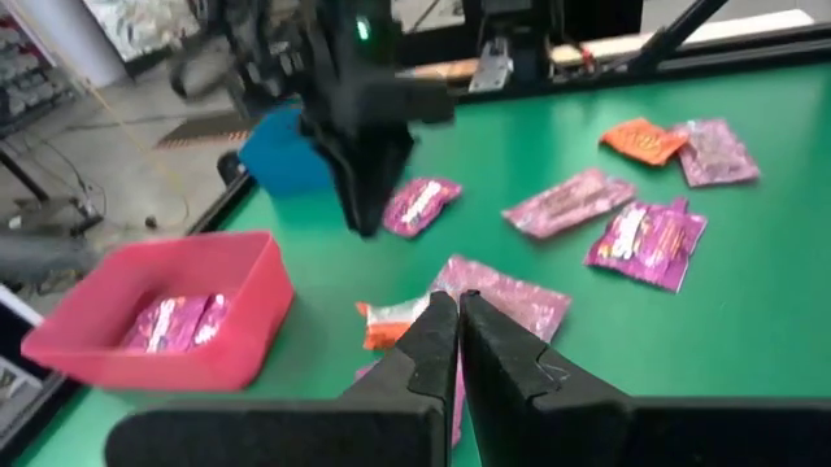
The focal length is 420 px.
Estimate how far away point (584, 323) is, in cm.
29.7
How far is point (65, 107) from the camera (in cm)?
504.1
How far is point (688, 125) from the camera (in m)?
0.432
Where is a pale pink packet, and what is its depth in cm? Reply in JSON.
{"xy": [592, 192], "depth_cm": 39.0}
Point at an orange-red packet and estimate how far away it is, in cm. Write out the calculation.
Position in the image: (639, 138)
Opposite edges: (613, 128), (675, 152)
Span in the image = √((675 − 613)² + (152 − 128)²) = 66 px
Actual span ≈ 7.0 cm
Depth = focal length × actual span ÷ span in the image = 420 × 7.0 ÷ 66 = 44.5 cm
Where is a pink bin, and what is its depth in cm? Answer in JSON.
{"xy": [212, 263], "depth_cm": 40.1}
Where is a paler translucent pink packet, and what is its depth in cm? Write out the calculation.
Position in the image: (717, 161)
Opposite edges: (681, 159), (744, 145)
Span in the image = √((744 − 681)² + (159 − 145)²) = 65 px
Actual span ≈ 5.7 cm
Depth = focal length × actual span ÷ span in the image = 420 × 5.7 ÷ 65 = 36.8 cm
